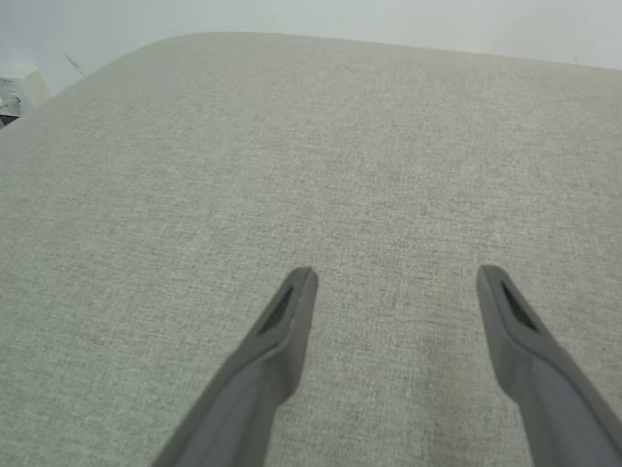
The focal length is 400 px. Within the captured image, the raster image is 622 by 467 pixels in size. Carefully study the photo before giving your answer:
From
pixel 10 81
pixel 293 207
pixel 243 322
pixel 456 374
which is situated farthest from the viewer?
pixel 10 81

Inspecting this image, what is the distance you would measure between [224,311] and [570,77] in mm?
325

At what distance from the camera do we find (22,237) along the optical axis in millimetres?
226

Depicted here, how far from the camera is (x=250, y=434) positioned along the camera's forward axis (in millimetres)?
71

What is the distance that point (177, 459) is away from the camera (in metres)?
0.063

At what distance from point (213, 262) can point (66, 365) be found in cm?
6.5

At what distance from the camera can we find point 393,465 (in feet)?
0.423

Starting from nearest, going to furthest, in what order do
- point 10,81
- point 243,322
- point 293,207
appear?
1. point 243,322
2. point 293,207
3. point 10,81

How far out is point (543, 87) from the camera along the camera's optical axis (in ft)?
0.938

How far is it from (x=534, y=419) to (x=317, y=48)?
37.8 cm

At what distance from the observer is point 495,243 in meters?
0.173

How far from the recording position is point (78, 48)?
35.41 inches

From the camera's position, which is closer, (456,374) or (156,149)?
(456,374)

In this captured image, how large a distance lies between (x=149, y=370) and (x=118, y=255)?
0.210ft

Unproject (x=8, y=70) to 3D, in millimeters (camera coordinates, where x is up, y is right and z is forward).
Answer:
(354, -650, 965)

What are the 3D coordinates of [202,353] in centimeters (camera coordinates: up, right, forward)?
(-4.5, -4.0, 16.5)

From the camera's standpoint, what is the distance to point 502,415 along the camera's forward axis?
0.422 ft

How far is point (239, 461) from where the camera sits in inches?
2.63

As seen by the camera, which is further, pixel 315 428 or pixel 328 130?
pixel 328 130

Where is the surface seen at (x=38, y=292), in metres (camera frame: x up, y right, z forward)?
(-0.025, -0.118, 0.198)

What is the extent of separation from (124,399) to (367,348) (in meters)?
0.089
